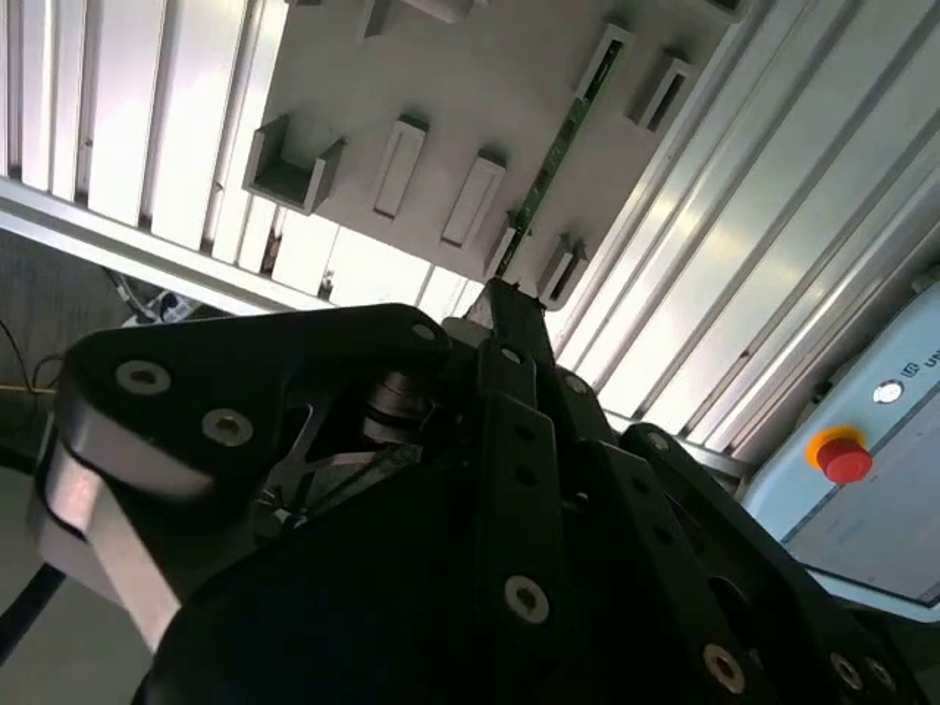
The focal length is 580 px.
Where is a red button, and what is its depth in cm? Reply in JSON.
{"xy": [843, 458], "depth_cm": 36.1}
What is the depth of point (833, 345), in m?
0.386
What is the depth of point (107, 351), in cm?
7.6
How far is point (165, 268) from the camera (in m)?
0.384
